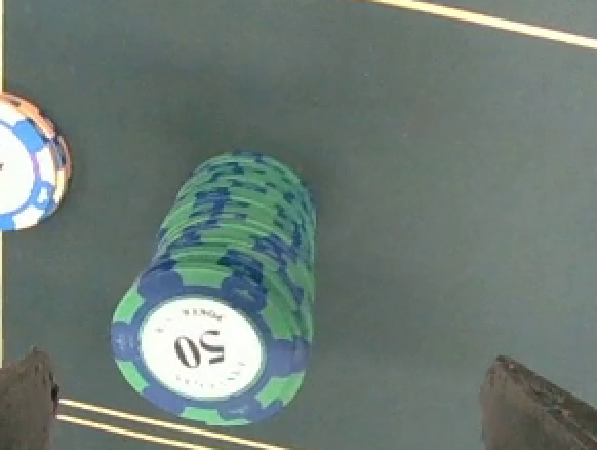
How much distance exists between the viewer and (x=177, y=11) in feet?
0.682

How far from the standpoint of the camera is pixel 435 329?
0.798 ft

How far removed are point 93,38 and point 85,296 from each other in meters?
0.082

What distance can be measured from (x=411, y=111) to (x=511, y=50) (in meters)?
0.029

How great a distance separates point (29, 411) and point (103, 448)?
0.156 m

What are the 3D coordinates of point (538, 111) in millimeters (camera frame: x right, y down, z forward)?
(62, -29, 211)

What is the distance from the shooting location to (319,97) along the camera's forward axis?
0.215m

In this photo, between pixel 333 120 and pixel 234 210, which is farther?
pixel 333 120

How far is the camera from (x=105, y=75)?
217 mm

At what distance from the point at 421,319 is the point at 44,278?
11.7cm

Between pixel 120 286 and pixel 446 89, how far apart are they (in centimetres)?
11.4

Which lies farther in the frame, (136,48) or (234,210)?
(136,48)

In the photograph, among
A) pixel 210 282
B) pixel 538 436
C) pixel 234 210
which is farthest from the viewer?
pixel 234 210

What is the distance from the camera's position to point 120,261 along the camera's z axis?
0.243 meters

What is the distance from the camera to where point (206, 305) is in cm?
16.6

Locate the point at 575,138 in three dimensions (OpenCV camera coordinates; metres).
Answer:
(0.072, -0.022, 0.213)

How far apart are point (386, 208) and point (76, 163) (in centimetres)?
8.9

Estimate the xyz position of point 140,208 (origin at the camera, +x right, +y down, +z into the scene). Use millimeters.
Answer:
(-46, -5, 234)

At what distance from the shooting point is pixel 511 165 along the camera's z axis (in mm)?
218

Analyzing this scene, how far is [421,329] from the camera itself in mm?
244

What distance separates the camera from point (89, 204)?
0.235 m

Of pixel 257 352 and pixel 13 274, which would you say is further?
pixel 13 274

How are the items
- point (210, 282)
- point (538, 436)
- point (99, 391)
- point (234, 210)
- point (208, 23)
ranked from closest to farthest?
point (538, 436) < point (210, 282) < point (234, 210) < point (208, 23) < point (99, 391)
